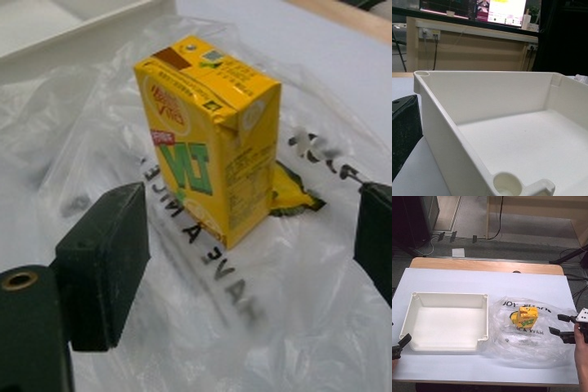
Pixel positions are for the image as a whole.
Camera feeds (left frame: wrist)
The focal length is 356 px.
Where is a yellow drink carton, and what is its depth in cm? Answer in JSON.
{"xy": [214, 134], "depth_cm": 15.5}
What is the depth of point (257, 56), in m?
0.26
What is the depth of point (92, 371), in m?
0.18
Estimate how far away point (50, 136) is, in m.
0.25
